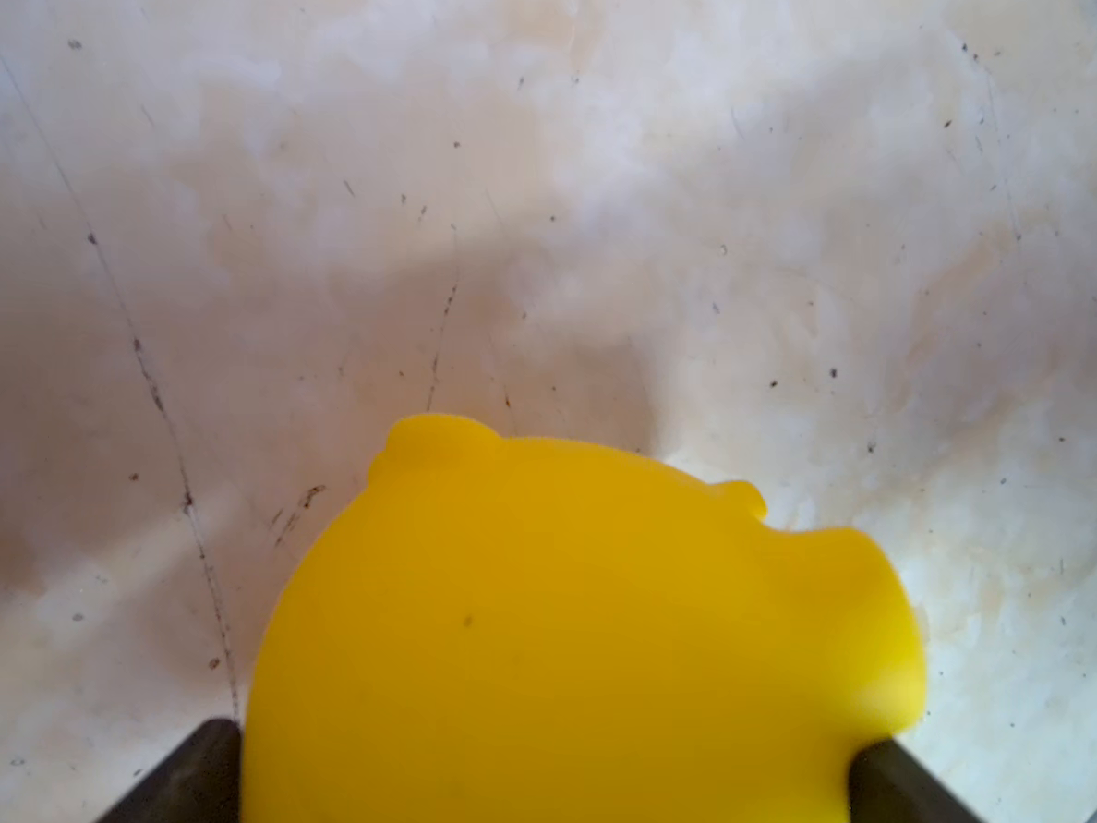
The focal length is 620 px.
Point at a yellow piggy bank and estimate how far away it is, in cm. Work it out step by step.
Location: (576, 681)
Edges: (252, 688), (922, 688)
Size in the image = 922 - 252 = 670 px
Actual size: about 9.0 cm
Depth = focal length * actual size / size in the image = 620 * 9.0 / 670 = 8.3 cm
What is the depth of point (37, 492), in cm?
12.7
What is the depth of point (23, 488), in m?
0.126
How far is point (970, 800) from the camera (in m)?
0.235
